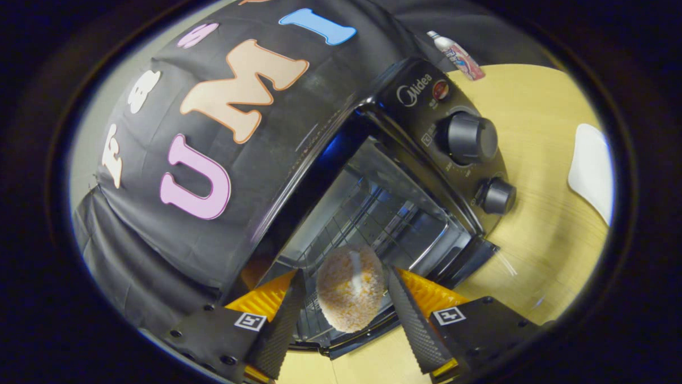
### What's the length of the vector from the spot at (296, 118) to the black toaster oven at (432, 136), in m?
They're about 0.521 meters apart.

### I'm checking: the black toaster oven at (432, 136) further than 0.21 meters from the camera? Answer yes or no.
No.

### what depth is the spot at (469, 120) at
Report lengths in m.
Close to 0.079 meters.

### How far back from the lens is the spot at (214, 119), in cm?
Around 44.1 centimeters.

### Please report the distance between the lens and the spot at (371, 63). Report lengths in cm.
It's 49.9 centimeters away.

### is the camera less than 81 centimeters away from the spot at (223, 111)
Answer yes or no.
Yes.

